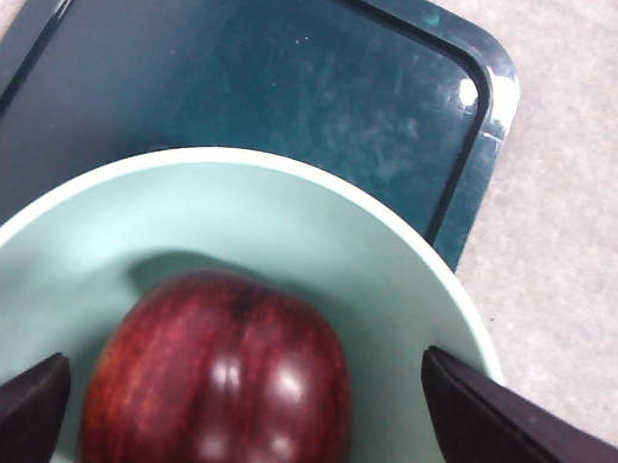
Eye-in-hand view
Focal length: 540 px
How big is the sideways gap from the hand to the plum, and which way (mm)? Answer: left by 7
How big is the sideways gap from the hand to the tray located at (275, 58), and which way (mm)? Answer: right by 8
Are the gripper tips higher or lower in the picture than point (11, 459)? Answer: higher
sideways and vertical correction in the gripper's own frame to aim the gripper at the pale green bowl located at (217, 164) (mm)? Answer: left by 8, then up by 44
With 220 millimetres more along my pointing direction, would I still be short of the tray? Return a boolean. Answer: false
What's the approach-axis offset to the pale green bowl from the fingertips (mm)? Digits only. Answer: 15
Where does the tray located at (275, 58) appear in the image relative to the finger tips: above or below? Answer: above
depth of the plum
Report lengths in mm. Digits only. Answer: 107
